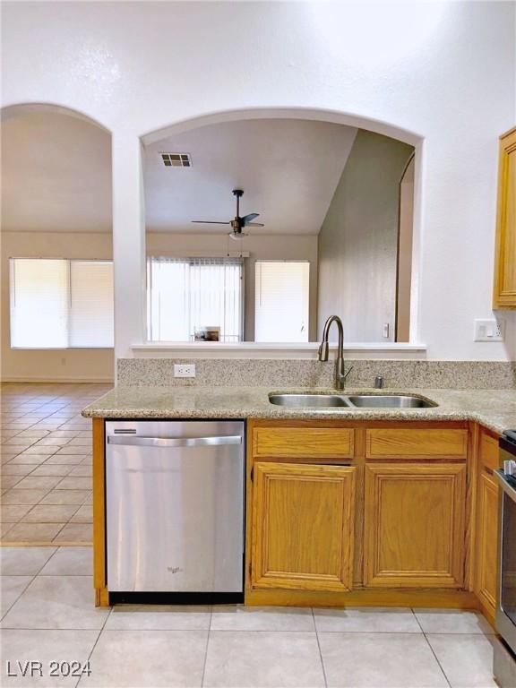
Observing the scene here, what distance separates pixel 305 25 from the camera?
7.68 ft

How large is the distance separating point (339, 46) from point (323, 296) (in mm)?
5020

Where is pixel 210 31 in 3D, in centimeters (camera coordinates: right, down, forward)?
(-25, -161, 234)

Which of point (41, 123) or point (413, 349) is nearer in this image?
point (413, 349)

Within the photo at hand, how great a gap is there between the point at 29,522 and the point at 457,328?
275 centimetres

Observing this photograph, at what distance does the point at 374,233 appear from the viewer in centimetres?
388

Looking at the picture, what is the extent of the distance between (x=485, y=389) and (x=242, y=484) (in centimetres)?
143

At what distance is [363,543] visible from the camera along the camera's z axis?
1.93 metres

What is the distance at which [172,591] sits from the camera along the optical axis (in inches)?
77.4

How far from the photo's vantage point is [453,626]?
1.90 m

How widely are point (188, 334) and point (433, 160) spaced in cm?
611

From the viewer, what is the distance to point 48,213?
7234 millimetres

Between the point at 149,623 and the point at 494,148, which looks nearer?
the point at 149,623

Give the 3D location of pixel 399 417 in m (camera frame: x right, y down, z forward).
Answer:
(0.59, 0.31, 1.89)

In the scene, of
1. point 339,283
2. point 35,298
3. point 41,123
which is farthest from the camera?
point 35,298

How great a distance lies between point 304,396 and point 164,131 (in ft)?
5.22

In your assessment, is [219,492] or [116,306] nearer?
[219,492]

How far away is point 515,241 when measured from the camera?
223 centimetres

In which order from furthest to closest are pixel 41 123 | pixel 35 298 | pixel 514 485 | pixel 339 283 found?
pixel 35 298 > pixel 339 283 > pixel 41 123 > pixel 514 485

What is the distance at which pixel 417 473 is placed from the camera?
192cm

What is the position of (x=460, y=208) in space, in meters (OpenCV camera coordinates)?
(1.08, -0.72, 2.41)

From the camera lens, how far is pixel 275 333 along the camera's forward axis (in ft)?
26.8

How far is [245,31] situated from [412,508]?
2.46 m
